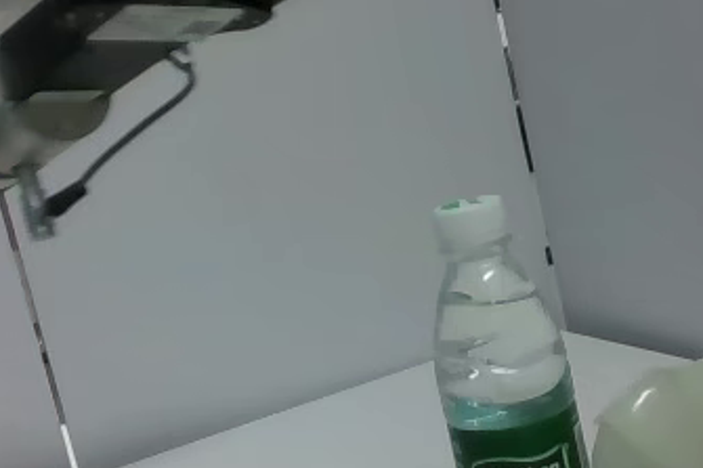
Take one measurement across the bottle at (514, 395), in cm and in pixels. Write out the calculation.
Physical size ~ 5.6 cm
Opposite edges: (445, 411), (570, 383)
Size in pixels = sqrt((570 - 445)**2 + (411 - 383)**2) = 128 px
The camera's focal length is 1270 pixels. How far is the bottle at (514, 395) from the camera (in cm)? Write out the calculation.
Depth = focal length * physical size / size in pixels = 1270 * 5.6 / 128 = 55.6 cm
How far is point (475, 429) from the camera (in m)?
0.56
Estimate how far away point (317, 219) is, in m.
0.97
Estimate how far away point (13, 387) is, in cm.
90.1
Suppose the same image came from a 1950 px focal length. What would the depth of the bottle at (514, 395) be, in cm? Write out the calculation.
Depth = focal length * physical size / size in pixels = 1950 * 5.6 / 128 = 85.3 cm
